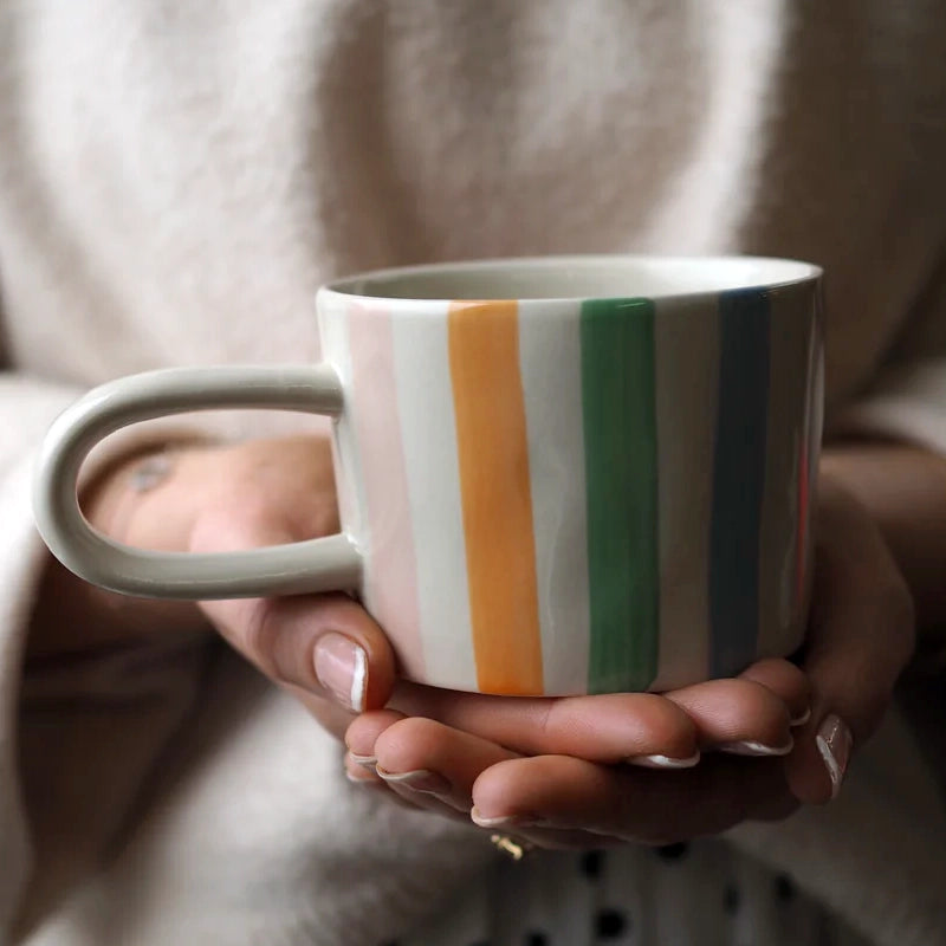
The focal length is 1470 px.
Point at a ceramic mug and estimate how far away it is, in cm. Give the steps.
Pixel: (526, 470)
Edge pixels: (36, 487), (816, 458)
Size in pixels = √((816 − 36)² + (487 − 458)²) = 781 px
True size ≈ 13.3 cm
Distance = focal length × true size ÷ size in pixels = 1470 × 13.3 ÷ 781 = 25.0 cm
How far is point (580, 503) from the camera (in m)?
0.245
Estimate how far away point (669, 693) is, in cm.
26.1
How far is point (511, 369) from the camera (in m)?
0.240
